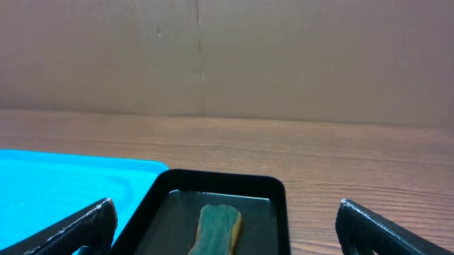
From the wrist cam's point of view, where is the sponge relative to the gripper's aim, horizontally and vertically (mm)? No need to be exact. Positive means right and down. (-6, 148)
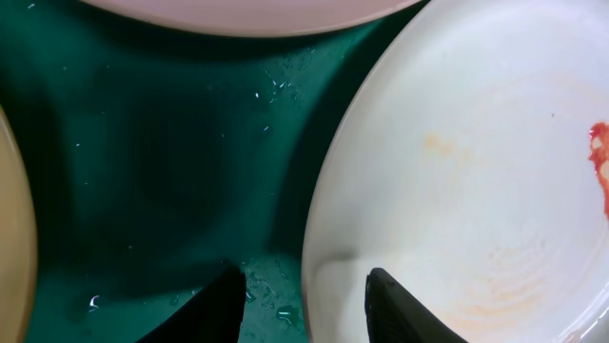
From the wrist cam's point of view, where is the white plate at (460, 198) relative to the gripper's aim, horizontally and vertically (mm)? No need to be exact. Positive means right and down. (56, -15)
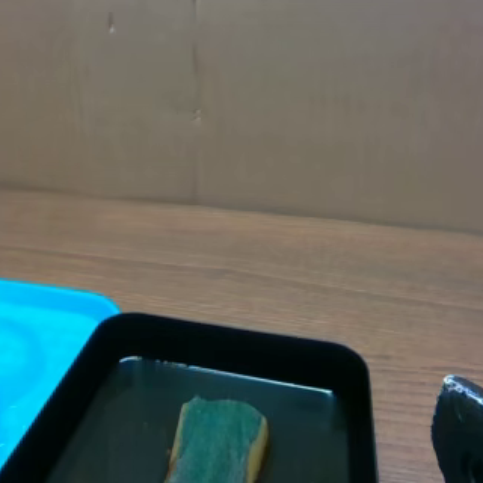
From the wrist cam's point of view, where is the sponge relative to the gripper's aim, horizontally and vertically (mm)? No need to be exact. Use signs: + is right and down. (14, 158)
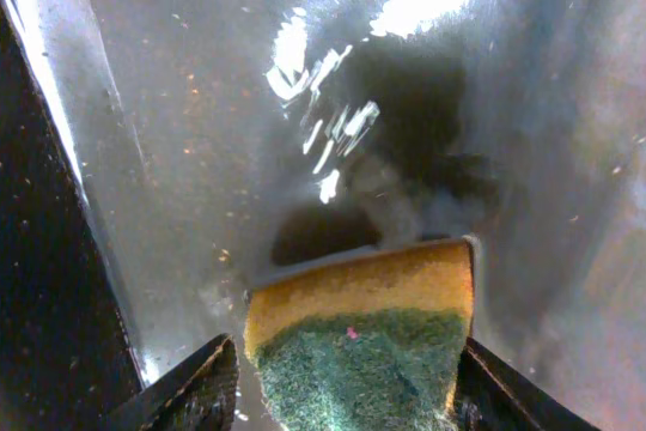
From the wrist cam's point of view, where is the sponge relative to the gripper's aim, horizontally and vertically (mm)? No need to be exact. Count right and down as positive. (4, -16)
